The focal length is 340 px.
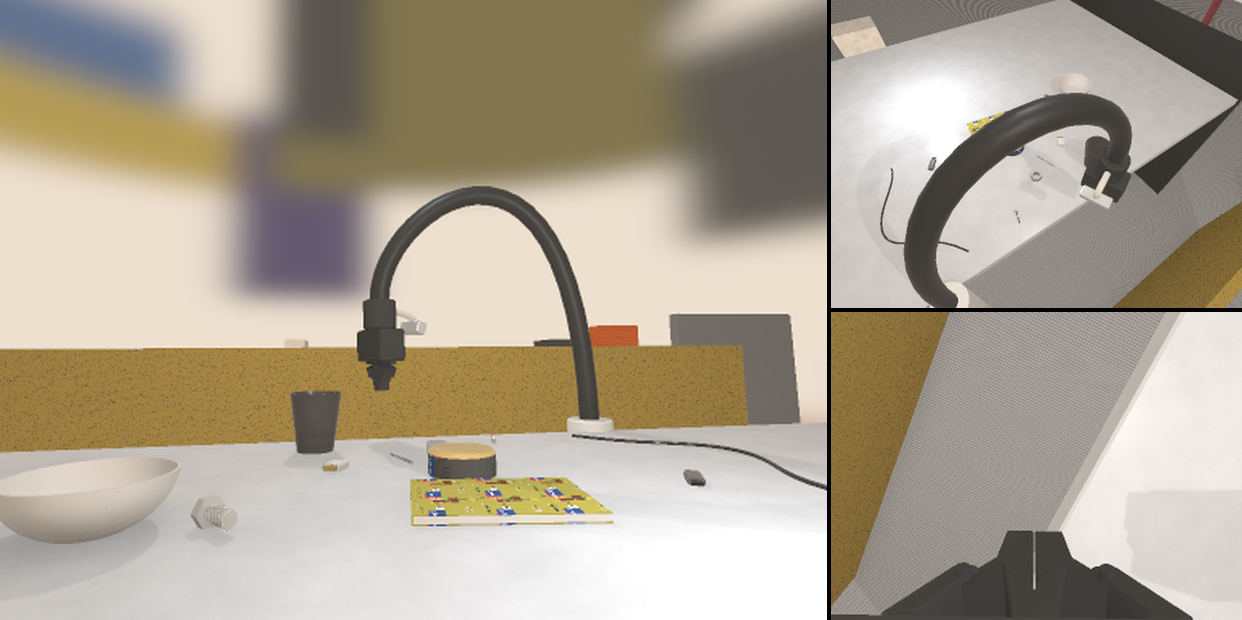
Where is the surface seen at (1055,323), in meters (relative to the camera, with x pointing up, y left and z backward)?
(0.394, -0.052, -0.967)

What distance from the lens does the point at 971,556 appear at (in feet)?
3.89

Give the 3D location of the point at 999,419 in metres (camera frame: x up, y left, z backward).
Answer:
(0.138, 0.114, -1.045)

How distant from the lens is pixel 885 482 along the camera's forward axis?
106.2cm

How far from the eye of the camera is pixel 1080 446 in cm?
107.2

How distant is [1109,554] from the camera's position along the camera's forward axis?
0.740 ft

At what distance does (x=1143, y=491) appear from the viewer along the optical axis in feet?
0.70

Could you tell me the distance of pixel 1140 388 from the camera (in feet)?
0.64

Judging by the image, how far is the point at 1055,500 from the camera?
1126 mm

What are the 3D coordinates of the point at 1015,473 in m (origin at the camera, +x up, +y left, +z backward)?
(-0.026, 0.068, -1.096)

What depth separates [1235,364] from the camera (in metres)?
0.19

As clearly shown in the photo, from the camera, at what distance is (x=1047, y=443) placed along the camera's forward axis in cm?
106.8
